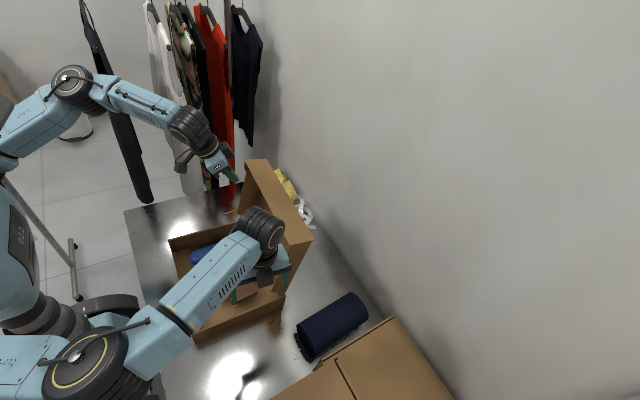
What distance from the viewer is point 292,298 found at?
3.431ft

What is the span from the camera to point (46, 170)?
213.3 cm

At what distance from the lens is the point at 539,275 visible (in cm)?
56.2

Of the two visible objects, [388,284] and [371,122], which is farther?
[388,284]

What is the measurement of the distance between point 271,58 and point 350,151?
617 millimetres

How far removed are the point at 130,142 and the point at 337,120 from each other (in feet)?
2.537

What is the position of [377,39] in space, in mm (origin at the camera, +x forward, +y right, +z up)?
(743, 144, 403)

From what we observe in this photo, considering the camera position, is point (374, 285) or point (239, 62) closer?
point (374, 285)

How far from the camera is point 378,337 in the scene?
0.930 m

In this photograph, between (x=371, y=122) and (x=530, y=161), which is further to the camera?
(x=371, y=122)

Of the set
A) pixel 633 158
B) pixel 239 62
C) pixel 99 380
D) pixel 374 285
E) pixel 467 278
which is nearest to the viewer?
pixel 99 380

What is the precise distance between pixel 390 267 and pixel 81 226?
6.522 ft

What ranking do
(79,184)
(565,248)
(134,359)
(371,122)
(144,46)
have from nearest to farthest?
1. (134,359)
2. (565,248)
3. (371,122)
4. (79,184)
5. (144,46)

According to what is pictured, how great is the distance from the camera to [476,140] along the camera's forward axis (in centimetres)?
59.6

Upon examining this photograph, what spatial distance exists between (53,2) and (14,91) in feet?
2.446

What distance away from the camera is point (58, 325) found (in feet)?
2.796

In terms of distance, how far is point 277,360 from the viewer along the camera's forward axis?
904 millimetres

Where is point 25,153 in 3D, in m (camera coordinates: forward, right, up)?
(0.736, -0.733, 0.116)

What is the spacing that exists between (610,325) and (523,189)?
255 mm

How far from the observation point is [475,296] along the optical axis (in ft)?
2.295

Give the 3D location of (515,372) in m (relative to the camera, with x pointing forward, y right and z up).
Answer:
(0.663, 0.438, -0.387)

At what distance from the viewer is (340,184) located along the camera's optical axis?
1.066 m

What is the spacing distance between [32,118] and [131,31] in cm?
213.8
